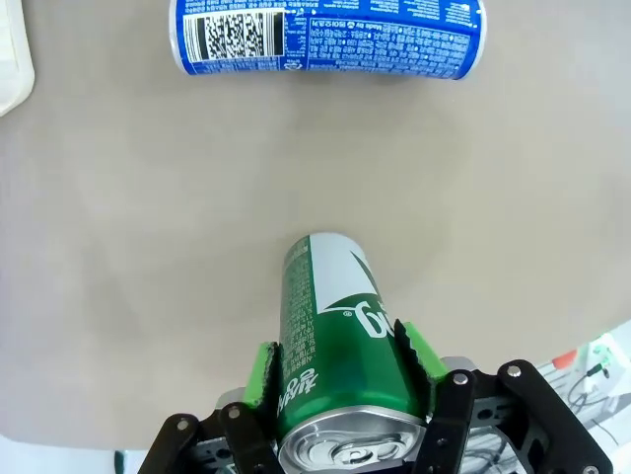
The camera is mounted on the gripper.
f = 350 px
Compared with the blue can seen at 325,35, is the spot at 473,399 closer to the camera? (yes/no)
Yes
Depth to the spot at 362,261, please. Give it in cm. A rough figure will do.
Roughly 18cm
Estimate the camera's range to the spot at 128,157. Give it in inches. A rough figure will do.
Roughly 7in
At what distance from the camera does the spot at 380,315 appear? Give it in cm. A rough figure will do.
Roughly 14cm
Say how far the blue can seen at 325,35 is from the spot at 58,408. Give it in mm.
Roughly 398mm
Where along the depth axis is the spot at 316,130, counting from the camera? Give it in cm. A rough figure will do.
Roughly 19cm
